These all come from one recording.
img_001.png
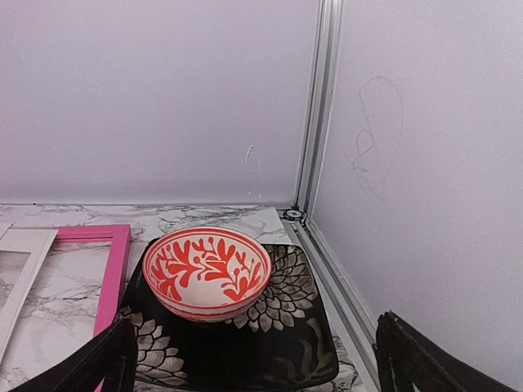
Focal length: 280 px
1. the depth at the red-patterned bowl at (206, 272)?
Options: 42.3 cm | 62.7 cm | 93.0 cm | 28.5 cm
28.5 cm
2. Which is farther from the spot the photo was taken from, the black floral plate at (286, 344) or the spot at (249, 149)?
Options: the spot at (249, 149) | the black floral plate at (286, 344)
the spot at (249, 149)
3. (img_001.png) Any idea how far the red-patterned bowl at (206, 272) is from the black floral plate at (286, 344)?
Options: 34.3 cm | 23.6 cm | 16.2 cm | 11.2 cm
11.2 cm
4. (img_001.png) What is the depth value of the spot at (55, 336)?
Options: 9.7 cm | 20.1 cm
20.1 cm
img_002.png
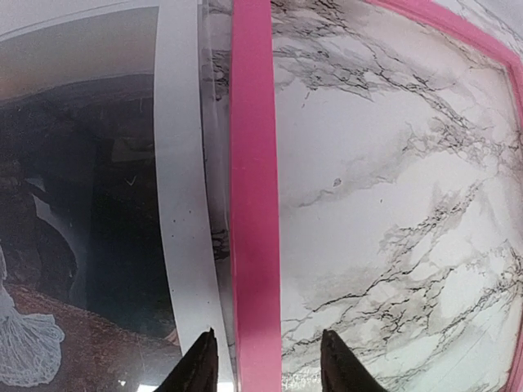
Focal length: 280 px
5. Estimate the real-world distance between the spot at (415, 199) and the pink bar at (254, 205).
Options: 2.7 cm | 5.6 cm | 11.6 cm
11.6 cm
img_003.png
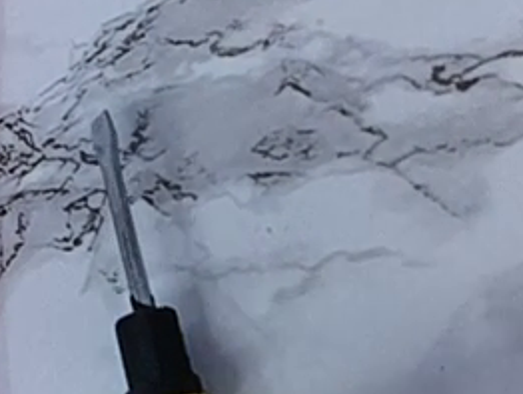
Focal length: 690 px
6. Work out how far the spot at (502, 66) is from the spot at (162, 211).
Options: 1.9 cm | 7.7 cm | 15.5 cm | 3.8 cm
7.7 cm
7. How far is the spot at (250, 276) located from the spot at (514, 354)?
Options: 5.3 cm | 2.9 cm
5.3 cm
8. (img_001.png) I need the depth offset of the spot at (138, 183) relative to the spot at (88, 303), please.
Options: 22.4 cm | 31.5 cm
22.4 cm
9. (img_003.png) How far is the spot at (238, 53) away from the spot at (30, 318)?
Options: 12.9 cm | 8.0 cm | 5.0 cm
8.0 cm
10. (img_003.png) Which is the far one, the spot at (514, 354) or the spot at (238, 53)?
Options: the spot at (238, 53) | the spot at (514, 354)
the spot at (238, 53)
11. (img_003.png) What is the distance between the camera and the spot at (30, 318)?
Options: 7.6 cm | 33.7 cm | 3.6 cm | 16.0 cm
16.0 cm
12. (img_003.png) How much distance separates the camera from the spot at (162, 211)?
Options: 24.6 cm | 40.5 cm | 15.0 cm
15.0 cm
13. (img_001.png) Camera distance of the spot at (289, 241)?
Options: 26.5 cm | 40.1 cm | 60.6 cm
40.1 cm
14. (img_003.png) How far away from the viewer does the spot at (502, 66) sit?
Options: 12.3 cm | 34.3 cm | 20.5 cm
12.3 cm
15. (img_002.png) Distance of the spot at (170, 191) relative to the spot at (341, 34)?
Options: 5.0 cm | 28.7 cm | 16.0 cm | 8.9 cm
16.0 cm
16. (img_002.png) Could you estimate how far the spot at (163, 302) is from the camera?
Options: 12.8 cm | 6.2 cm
12.8 cm
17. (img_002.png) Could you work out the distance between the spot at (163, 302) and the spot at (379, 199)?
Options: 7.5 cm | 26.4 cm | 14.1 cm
14.1 cm
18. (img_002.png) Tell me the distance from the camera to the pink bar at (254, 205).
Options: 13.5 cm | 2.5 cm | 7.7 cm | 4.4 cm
13.5 cm
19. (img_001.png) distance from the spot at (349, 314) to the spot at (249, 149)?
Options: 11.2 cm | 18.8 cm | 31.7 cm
31.7 cm
